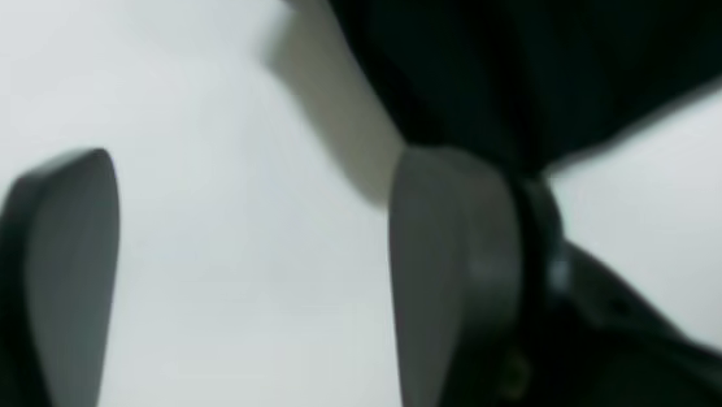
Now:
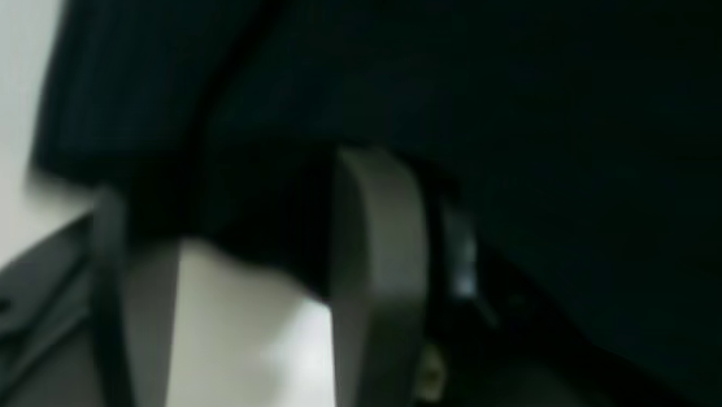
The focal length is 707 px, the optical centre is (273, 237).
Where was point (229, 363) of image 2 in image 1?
[252, 12]
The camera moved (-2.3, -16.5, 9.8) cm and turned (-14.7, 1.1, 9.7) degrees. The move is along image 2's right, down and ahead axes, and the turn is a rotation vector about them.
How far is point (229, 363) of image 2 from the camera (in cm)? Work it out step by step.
In image 1: (252, 12)
Lens distortion: small
Without the rotation = (252, 12) rotated by (14.7, -1.1, -9.7) degrees = (176, -201)
Disparity in y = -201 - 363 = -564 px
Pixels from centre = -201 - 237 = -438 px
Depth = (focal length * move down - pixels from centre * move ahead) / disparity = (707 * (-16.5) - (-438) * 9.8) / (-564) = (-11665.5 - (-4292.4)) / (-564) = -7373.1 / (-564) = 13.1 cm
